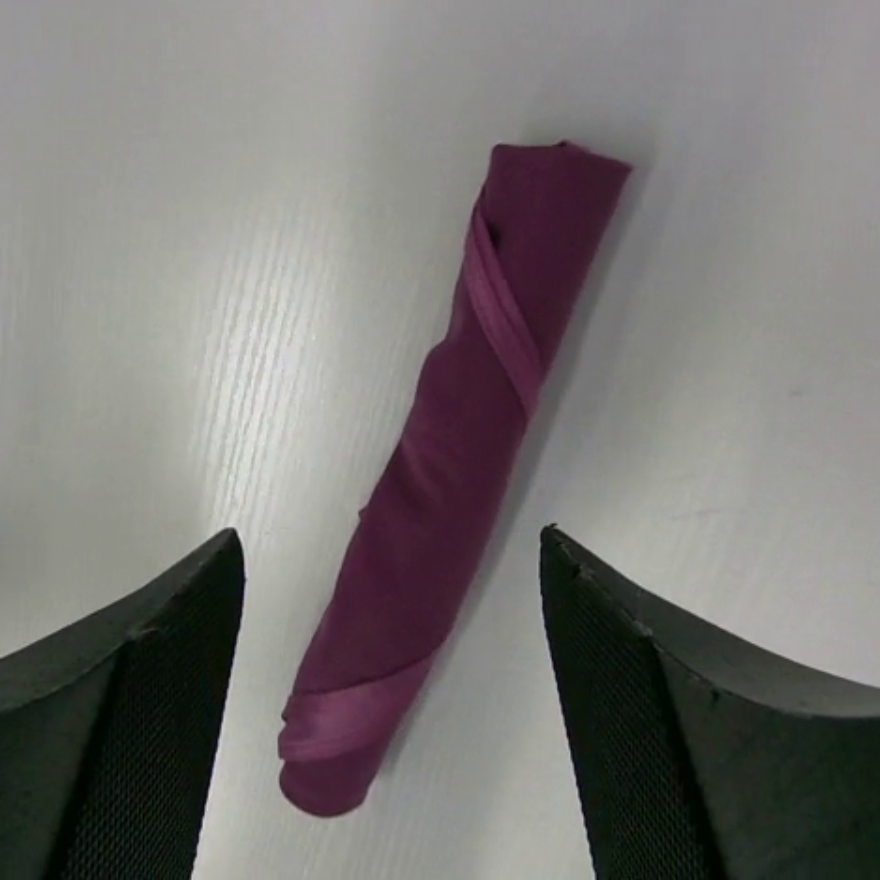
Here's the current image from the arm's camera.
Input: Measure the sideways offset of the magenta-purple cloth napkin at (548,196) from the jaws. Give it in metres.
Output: 0.048 m to the right
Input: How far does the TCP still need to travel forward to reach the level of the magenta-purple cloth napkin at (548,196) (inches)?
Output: 4.5 in
